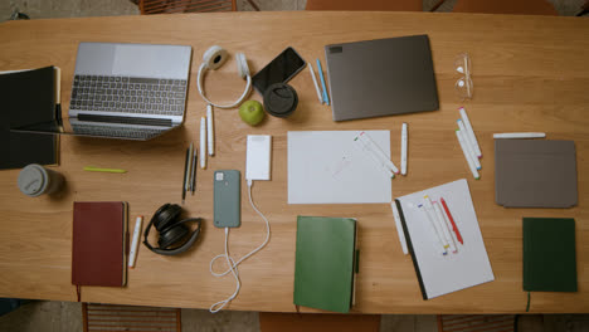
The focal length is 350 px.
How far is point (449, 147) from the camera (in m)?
0.99
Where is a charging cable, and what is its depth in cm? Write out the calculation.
Pixel: (233, 262)
Opposite edges: (215, 312), (252, 181)
Size in pixels = sqrt((252 - 215)^2 + (312 - 181)^2) = 136 px
Physical size: about 37.1 cm
Distance = focal length * physical size / size in pixels = 350 * 37.1 / 136 = 95.5 cm
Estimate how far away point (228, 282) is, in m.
0.95
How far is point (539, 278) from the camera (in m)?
0.94
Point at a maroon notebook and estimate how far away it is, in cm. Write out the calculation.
Pixel: (100, 243)
Opposite edges: (98, 284), (101, 201)
Size in pixels = sqrt((101 - 98)^2 + (284 - 201)^2) = 83 px
Physical size: about 23.2 cm
Distance = focal length * physical size / size in pixels = 350 * 23.2 / 83 = 97.8 cm
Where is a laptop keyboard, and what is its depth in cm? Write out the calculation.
Pixel: (129, 94)
Opposite edges: (72, 92), (184, 97)
Size in pixels = sqrt((184 - 72)^2 + (97 - 92)^2) = 112 px
Physical size: about 32.3 cm
Distance = focal length * physical size / size in pixels = 350 * 32.3 / 112 = 100.9 cm
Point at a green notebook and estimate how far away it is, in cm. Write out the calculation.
Pixel: (325, 263)
Opposite edges: (325, 309), (326, 218)
Size in pixels = sqrt((326 - 325)^2 + (309 - 218)^2) = 91 px
Physical size: about 24.1 cm
Distance = focal length * physical size / size in pixels = 350 * 24.1 / 91 = 92.7 cm
